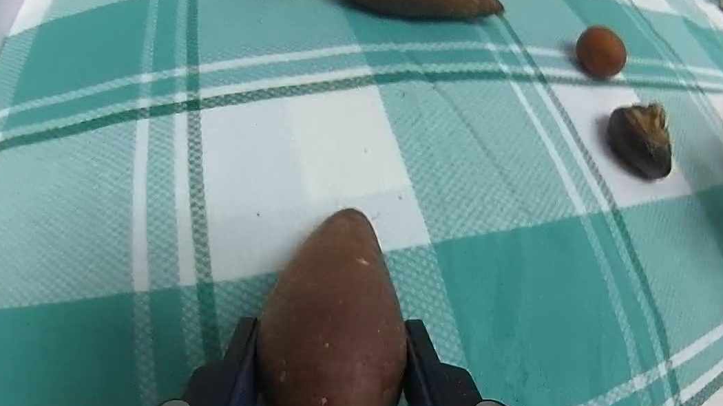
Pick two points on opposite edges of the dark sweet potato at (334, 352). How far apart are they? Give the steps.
Physical span ≈ 3.7 cm
Opposite edges: (257, 365), (404, 342)
Apparent span = √((404 - 257)² + (365 - 342)²) = 149 px
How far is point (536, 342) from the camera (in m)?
0.133
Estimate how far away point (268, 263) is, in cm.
14.1
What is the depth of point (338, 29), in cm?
19.9
